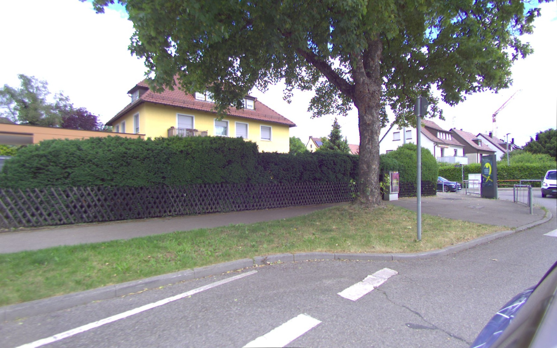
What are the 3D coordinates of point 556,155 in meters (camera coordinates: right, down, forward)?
(36.87, -1.86, 37.72)

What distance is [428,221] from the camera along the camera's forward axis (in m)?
7.96

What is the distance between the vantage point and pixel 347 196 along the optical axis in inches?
514

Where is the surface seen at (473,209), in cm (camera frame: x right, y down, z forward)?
(765, 145, 1109)

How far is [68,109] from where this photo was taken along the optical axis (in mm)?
33397

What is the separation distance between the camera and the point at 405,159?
53.8 feet

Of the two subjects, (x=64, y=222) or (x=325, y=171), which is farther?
(x=325, y=171)

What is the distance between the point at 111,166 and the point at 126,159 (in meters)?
0.44

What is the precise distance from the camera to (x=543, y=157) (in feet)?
124

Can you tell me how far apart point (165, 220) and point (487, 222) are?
9.13 metres

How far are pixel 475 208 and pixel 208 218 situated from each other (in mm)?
10274

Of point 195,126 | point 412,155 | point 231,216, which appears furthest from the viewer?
point 195,126

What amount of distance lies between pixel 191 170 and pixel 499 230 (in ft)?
27.8

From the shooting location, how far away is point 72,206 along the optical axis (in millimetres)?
7607

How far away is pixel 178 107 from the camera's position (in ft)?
75.3

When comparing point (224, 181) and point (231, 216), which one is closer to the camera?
point (231, 216)

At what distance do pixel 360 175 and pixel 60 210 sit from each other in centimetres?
833

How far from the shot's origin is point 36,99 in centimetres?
2840

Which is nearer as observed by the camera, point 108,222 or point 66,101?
point 108,222

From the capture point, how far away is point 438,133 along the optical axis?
4413 cm

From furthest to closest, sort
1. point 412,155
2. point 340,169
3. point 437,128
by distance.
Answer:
point 437,128 → point 412,155 → point 340,169

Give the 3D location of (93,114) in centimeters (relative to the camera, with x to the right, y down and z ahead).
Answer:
(-1952, -579, 3096)

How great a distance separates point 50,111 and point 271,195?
95.5 ft
